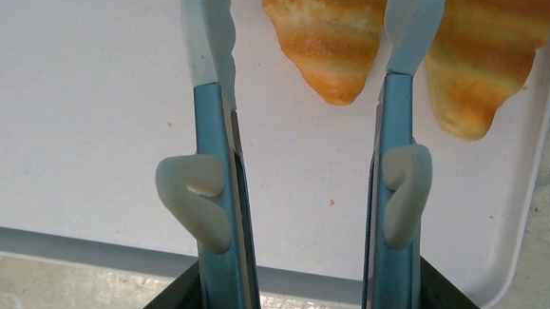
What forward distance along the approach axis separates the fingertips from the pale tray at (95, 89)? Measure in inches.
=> 5.0 in
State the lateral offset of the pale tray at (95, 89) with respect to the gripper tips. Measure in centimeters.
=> Left by 12.1 cm
